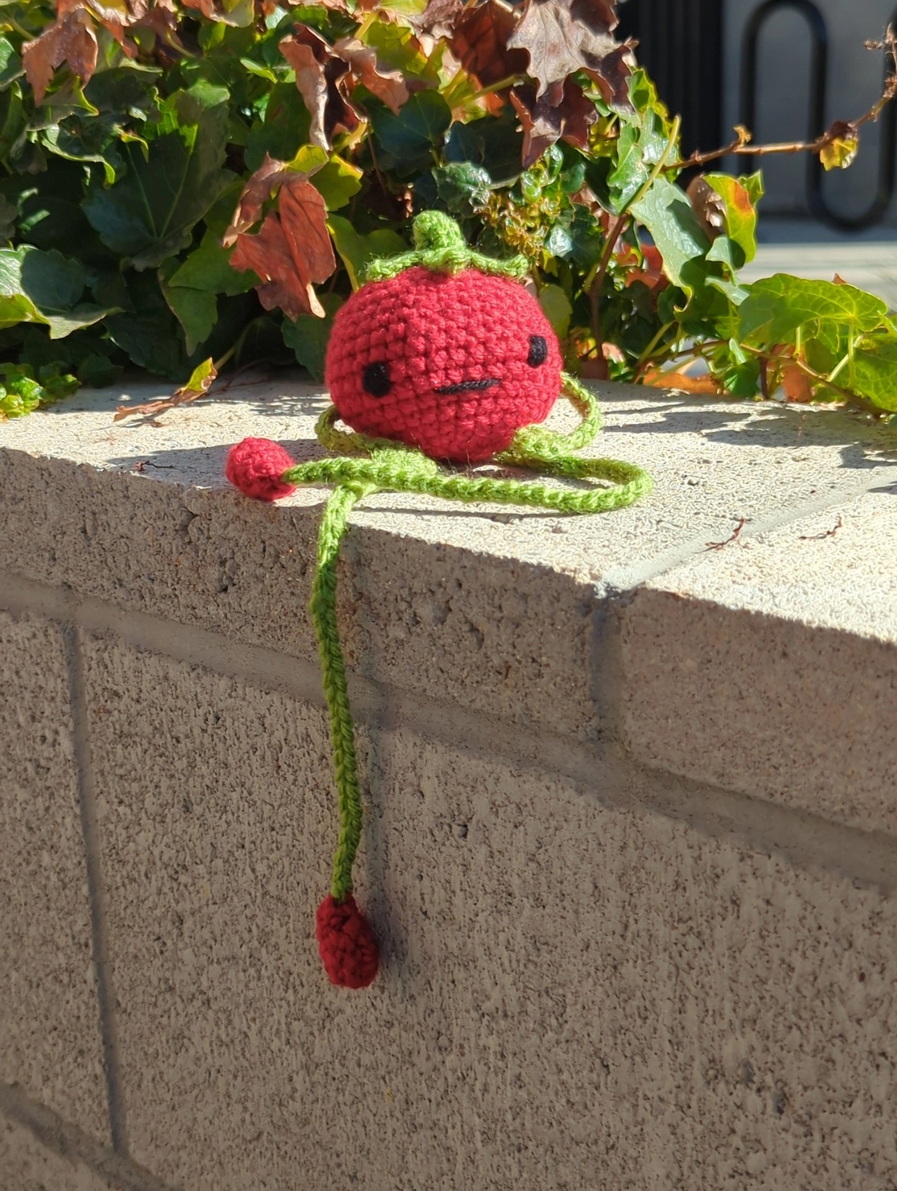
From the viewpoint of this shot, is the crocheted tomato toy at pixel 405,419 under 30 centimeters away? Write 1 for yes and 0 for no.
0
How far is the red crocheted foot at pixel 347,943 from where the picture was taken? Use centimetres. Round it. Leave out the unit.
69
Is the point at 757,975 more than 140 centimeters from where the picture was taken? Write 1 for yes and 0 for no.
0
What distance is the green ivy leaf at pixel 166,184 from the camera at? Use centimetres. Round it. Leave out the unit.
91
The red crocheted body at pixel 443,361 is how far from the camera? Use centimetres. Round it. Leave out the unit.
70
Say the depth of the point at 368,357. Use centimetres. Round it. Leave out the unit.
71
